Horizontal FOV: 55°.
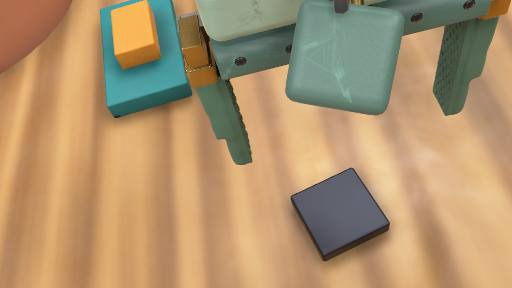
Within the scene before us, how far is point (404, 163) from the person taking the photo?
34.6 cm

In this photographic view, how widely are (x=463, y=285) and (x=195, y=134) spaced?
0.220m

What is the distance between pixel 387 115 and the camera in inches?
14.61

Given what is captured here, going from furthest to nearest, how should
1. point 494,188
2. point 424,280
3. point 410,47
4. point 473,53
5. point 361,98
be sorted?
point 410,47 > point 494,188 > point 424,280 > point 473,53 > point 361,98

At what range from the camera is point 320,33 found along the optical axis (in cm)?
10.9

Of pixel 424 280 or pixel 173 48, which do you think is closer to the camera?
pixel 424 280

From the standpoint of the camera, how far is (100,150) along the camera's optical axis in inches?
15.75

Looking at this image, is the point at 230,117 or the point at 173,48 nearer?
the point at 230,117

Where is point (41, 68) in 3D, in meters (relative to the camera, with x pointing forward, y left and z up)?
(0.469, 0.206, 0.073)

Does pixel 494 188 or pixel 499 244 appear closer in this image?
pixel 499 244

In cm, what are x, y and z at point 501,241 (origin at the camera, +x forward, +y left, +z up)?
(30.4, -15.3, -6.1)

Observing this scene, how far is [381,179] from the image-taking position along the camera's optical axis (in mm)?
342

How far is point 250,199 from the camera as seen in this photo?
0.351 metres

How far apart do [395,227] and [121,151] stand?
220 millimetres

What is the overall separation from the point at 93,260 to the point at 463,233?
0.822ft

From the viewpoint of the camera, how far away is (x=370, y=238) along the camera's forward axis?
1.036 feet

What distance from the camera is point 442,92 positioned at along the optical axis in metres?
0.268

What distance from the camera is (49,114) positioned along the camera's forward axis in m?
0.433

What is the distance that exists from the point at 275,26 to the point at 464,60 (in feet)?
0.358

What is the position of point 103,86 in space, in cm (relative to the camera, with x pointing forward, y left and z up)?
(44.1, 13.8, 5.2)

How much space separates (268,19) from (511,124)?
9.77 inches

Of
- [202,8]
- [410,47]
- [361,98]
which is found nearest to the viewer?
[361,98]

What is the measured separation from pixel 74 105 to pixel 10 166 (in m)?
0.074
